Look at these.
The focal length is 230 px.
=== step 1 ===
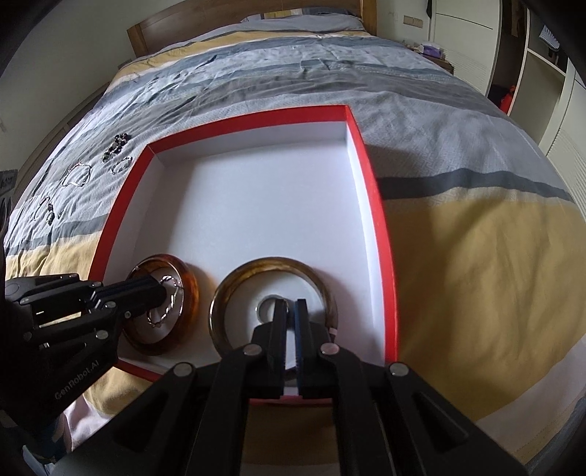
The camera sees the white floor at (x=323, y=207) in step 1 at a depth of 16.0 cm.
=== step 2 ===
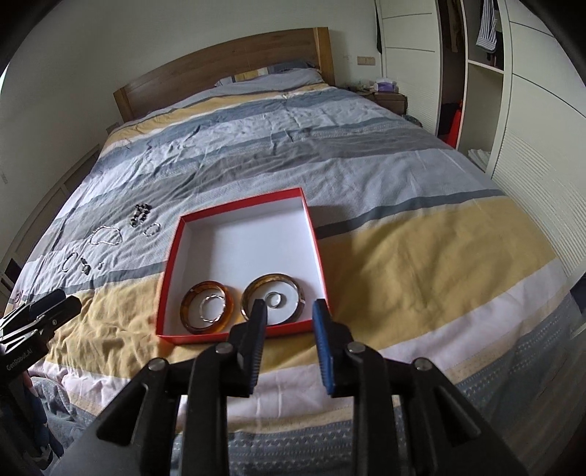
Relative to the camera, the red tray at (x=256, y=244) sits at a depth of 32.6 cm.
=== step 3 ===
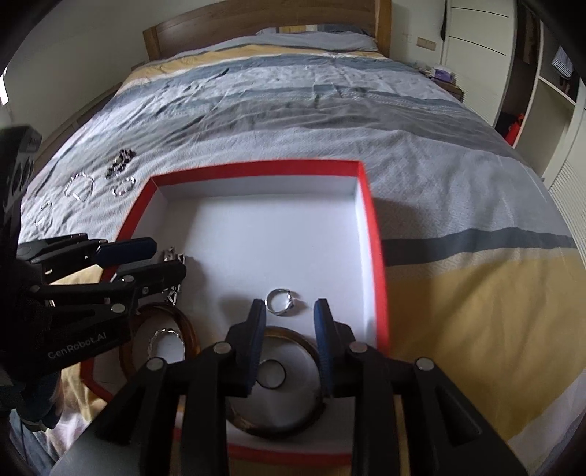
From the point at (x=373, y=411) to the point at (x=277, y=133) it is 30.1 cm.
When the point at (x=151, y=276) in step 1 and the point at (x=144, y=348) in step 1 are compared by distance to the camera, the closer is the point at (x=144, y=348) in step 1.
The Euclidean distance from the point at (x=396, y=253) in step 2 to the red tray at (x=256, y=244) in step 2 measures 19.5 cm.
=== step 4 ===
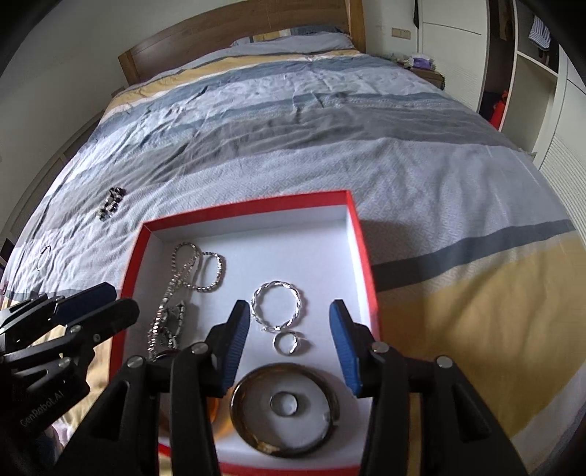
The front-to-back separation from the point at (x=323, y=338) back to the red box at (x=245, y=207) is 3.5 cm.
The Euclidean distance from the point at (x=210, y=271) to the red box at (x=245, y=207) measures 6.7 cm.
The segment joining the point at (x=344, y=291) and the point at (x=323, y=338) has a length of 4.0 cm.
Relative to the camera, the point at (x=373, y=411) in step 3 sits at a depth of 4.7 cm.
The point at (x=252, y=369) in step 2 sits 6.9 cm from the camera.
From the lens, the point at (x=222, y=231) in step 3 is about 18.9 cm away.
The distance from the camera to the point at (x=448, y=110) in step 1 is 23.1 cm.
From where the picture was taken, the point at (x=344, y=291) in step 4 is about 16.8 cm away.
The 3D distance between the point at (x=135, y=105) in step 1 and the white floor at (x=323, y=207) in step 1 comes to 63.6 cm.
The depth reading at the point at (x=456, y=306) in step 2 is 20.4 cm.
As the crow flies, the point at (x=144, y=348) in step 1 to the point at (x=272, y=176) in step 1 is 16.5 cm.
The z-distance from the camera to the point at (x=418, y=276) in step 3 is 14.8 cm.
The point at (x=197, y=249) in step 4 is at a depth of 21.2 cm.
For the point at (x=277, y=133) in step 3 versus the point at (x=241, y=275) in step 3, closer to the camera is the point at (x=241, y=275) in step 3.
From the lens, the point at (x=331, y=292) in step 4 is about 17.0 cm away.
